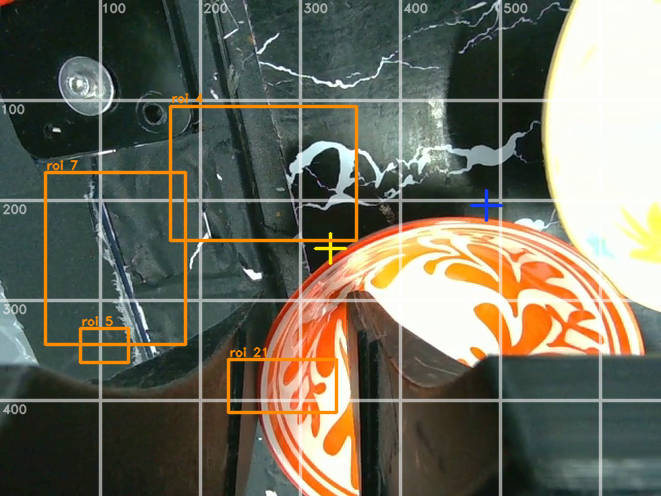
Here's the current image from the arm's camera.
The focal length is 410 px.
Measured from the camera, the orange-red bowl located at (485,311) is 15.5 centimeters away.
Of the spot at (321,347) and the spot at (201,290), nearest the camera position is the spot at (321,347).
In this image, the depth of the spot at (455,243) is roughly 14.2 centimeters.
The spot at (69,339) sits 18.7 centimeters from the camera.
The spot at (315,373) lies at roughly 15.3 centimeters from the camera.
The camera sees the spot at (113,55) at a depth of 14.4 centimeters.
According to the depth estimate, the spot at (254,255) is 17.4 centimeters from the camera.
